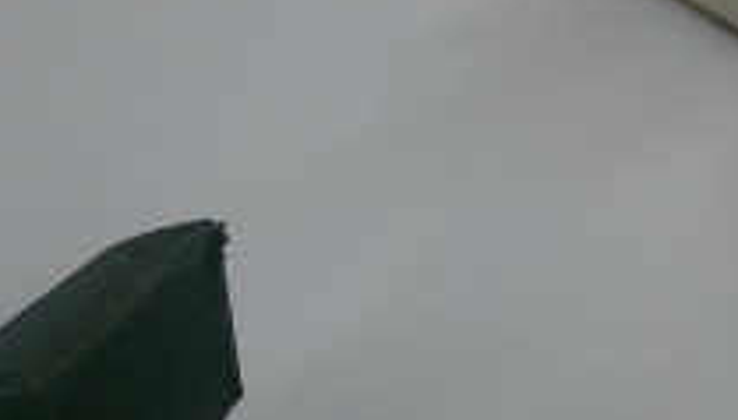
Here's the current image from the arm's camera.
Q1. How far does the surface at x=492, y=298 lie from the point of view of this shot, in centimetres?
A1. 24.2 cm

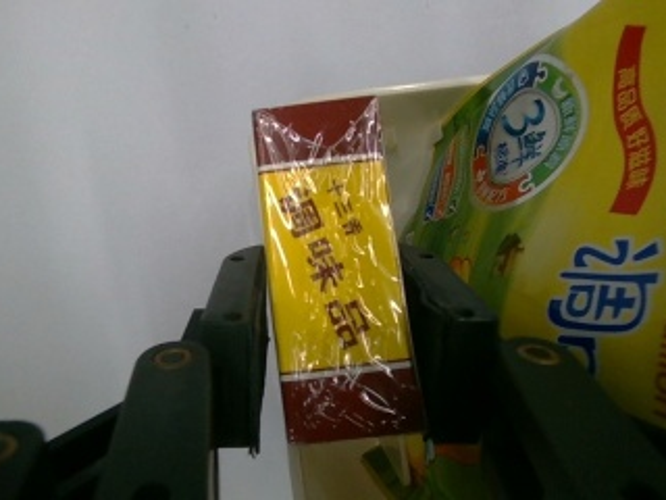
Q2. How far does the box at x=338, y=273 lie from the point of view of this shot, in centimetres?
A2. 8.5 cm

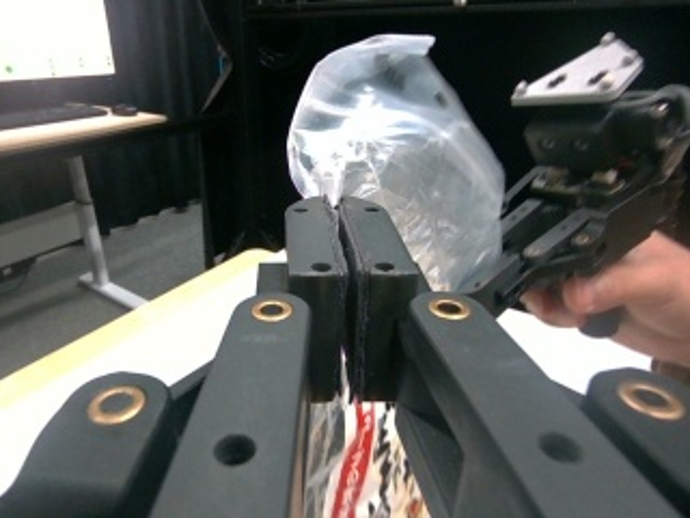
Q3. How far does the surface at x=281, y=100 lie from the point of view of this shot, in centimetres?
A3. 137.2 cm

